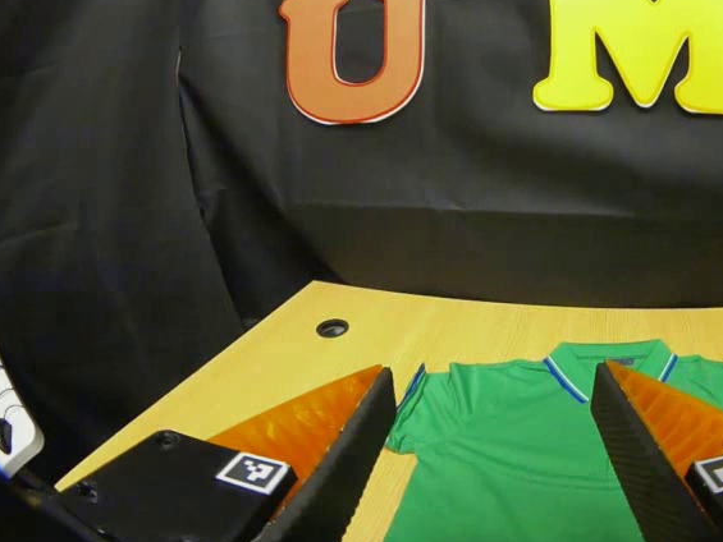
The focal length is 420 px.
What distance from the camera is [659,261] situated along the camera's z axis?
48.1cm

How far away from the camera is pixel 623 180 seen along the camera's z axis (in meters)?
0.452

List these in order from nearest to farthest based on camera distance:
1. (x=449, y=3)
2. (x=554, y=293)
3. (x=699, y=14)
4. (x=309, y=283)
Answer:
(x=699, y=14)
(x=449, y=3)
(x=554, y=293)
(x=309, y=283)

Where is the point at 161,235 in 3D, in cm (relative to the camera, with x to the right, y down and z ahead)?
(-42.0, -5.9, 77.4)

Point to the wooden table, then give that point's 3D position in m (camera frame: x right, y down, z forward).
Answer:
(456, 334), at (0.133, 0.107, 0.583)

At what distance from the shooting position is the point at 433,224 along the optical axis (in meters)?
0.629

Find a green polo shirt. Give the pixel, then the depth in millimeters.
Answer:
(507, 482), 316 millimeters

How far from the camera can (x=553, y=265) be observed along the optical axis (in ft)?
1.860

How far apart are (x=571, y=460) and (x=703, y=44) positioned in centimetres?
59.6

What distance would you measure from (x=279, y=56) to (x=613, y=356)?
0.785 m

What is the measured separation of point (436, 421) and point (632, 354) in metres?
0.271

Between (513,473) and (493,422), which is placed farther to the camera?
(493,422)

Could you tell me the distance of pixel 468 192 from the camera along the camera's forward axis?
22.71 inches

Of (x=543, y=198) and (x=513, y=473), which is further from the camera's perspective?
(x=543, y=198)

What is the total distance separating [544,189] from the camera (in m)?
0.517

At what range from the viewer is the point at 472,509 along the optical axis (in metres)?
0.300

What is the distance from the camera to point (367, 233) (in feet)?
2.286

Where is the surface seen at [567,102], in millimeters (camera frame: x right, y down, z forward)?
(263, -254, 447)

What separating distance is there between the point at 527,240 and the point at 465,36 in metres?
0.363
